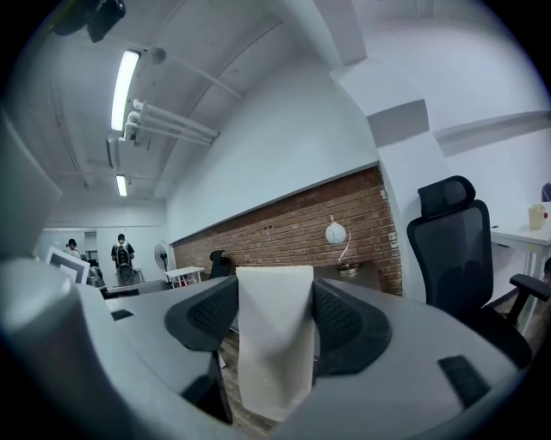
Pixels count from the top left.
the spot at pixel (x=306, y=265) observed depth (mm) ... 1117
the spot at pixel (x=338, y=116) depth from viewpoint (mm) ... 799
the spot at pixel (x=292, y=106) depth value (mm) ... 1027
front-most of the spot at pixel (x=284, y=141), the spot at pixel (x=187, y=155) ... spot at pixel (x=284, y=141)
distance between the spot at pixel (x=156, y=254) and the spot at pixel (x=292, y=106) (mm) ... 4989
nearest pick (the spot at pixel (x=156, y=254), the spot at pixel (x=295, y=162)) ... spot at pixel (x=295, y=162)
